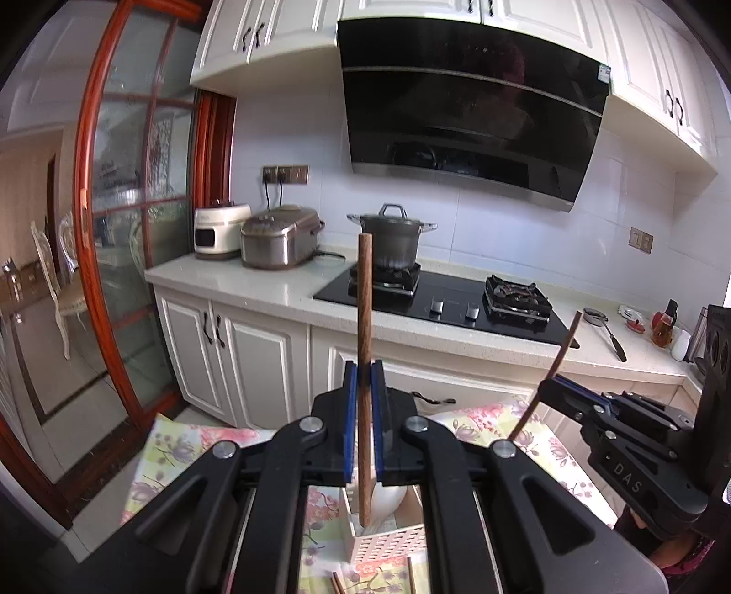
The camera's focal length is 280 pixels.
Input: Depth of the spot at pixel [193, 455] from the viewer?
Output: 0.362 meters
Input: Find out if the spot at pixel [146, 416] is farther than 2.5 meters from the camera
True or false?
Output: false
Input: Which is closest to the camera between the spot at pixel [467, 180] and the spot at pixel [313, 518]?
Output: the spot at pixel [313, 518]
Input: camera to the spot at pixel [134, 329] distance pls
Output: 1.022 meters
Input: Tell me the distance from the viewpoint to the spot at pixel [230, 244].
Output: 1.047 meters
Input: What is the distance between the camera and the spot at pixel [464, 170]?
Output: 0.907 meters
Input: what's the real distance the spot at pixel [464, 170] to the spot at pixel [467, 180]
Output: 0.045 meters
